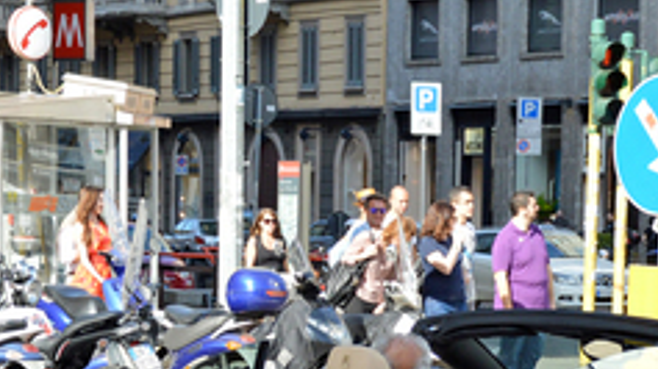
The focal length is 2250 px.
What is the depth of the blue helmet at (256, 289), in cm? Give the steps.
Endpoints: (225, 292), (288, 292)
True size ≈ 35.9 cm
Size in pixels = 288 - 225 = 63 px
Depth = focal length × true size / size in pixels = 2250 × 35.9 / 63 = 1282.1 cm
